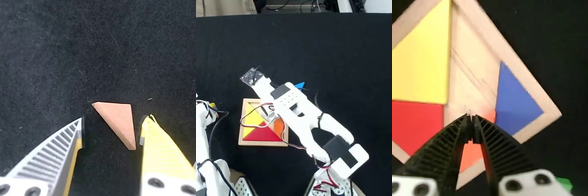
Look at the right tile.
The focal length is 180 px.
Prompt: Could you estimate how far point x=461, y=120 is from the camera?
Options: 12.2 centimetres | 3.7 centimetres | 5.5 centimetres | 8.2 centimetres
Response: 12.2 centimetres

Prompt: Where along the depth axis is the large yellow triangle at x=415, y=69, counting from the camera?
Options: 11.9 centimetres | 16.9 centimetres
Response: 11.9 centimetres

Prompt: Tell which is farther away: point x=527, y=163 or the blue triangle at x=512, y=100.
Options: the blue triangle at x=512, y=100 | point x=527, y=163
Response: the blue triangle at x=512, y=100

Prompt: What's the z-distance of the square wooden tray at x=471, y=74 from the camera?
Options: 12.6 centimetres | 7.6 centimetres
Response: 12.6 centimetres

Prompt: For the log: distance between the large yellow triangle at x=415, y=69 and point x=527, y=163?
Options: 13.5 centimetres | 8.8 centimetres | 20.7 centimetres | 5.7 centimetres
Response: 8.8 centimetres

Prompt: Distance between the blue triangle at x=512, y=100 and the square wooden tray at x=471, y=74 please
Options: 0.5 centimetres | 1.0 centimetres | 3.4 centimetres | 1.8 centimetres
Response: 3.4 centimetres

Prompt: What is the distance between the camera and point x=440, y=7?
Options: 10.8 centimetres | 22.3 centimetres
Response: 10.8 centimetres

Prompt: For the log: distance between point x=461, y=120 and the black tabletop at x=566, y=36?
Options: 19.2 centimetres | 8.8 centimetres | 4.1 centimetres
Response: 8.8 centimetres

